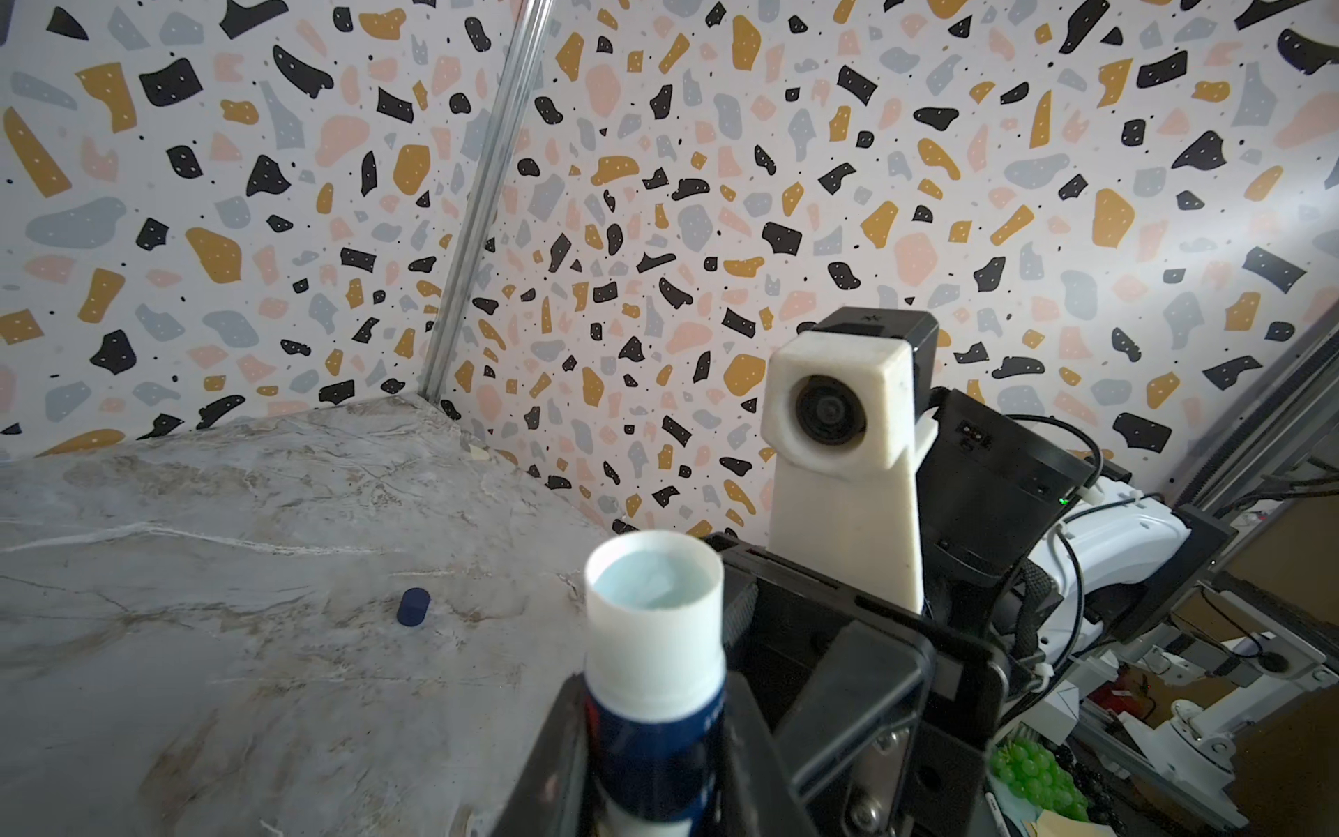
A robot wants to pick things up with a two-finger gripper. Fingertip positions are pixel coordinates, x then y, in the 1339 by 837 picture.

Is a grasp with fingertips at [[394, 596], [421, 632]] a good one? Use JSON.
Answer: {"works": true}

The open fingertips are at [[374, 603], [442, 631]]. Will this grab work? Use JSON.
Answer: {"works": true}

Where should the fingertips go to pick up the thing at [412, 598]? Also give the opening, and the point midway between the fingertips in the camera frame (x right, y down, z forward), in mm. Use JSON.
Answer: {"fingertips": [[386, 607], [436, 616]], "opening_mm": 45, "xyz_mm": [-246, 158, 465]}

